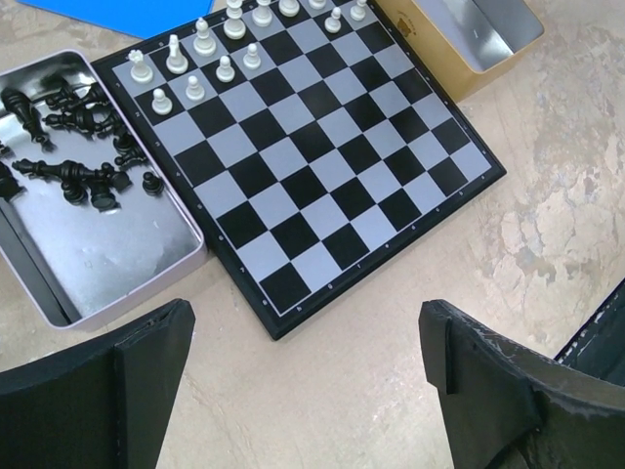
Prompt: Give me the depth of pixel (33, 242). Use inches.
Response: 13.1in.

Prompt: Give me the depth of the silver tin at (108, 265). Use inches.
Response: 13.3in.

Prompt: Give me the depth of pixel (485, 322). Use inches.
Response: 15.1in.

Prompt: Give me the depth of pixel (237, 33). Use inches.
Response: 15.4in.

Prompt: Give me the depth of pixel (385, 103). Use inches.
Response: 16.0in.

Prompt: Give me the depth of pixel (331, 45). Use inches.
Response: 16.3in.

